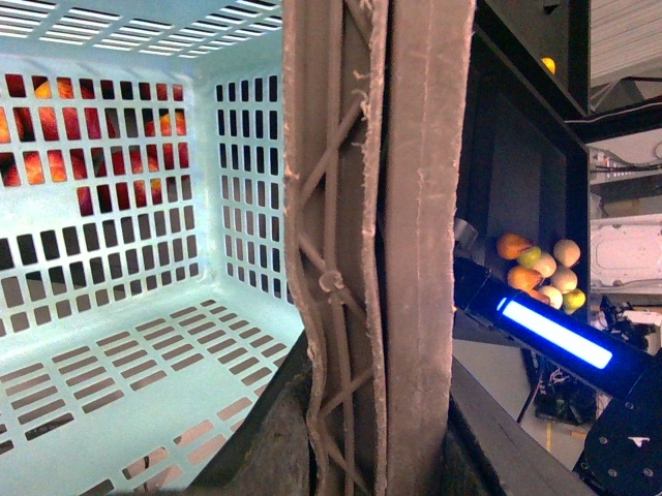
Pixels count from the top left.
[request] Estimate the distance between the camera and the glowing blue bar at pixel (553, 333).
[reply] Its depth is about 394 millimeters.
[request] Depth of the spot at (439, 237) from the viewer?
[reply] Estimated at 74 millimeters.
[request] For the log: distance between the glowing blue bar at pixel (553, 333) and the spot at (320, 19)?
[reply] It comes to 406 millimeters.
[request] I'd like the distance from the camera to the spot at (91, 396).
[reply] Depth: 284 millimeters.
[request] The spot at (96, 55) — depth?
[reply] Roughly 281 millimeters from the viewpoint.
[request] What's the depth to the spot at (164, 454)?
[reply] Somewhere near 251 millimeters.
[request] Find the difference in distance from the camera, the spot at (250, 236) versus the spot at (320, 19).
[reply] It's 294 millimeters deeper.
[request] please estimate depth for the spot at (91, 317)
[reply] I'd estimate 341 millimeters.
